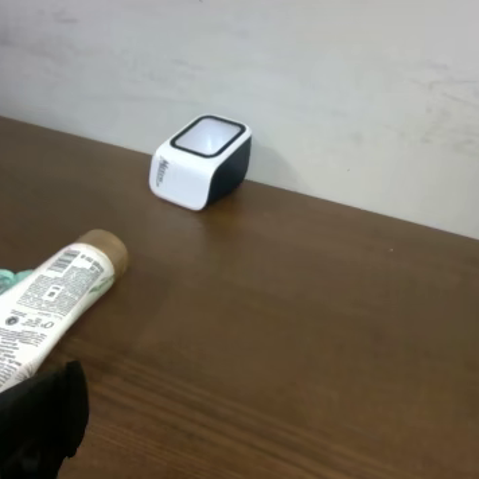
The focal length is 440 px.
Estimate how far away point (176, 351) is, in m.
0.338
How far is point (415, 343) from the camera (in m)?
0.393
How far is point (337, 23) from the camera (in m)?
0.544
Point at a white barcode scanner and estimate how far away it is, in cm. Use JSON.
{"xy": [198, 170], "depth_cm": 52.5}
